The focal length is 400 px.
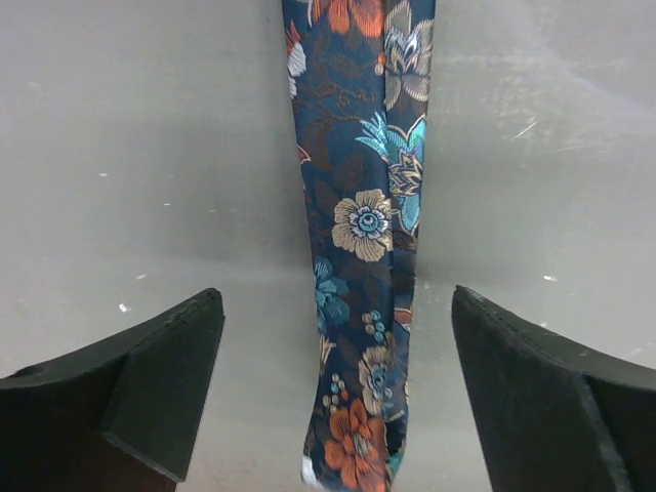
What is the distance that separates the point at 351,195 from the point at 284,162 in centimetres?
3.1

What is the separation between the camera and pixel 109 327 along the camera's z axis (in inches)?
7.58

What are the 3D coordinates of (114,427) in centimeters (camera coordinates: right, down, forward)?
(-4.3, 3.6, 7.8)

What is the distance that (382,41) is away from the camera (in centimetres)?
12.2

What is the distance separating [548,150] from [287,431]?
0.176 meters

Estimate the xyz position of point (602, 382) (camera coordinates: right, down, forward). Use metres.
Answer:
(0.044, 0.022, 0.064)

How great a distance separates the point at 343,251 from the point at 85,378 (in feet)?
0.291

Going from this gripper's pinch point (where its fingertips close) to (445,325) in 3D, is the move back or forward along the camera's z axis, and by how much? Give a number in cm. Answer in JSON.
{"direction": "forward", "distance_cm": 2.0}

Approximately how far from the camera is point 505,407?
0.329ft

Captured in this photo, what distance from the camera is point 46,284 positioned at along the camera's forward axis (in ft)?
0.614

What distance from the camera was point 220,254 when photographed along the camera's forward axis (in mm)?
169

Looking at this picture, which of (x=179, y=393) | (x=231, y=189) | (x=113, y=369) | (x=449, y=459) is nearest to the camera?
(x=113, y=369)

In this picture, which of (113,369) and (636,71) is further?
(636,71)

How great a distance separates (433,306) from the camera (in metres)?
0.166

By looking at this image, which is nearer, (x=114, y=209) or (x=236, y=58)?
(x=236, y=58)

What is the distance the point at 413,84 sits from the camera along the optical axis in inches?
5.13

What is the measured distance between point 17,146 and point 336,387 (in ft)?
0.524

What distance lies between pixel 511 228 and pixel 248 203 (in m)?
0.101

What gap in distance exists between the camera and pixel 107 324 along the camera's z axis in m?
0.192

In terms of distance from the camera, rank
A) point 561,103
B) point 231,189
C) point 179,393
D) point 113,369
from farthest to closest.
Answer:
point 231,189, point 561,103, point 179,393, point 113,369

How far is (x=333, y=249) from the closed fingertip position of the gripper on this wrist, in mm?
19

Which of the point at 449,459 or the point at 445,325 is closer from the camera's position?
the point at 445,325

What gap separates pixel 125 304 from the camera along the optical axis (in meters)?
0.186

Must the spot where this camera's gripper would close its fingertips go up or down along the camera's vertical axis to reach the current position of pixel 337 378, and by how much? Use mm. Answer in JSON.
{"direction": "down", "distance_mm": 29}

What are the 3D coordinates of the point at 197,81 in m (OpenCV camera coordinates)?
(-0.048, -0.059, 0.141)

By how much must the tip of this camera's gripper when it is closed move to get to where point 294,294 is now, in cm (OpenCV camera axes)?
(-1.7, 0.1, 2.3)
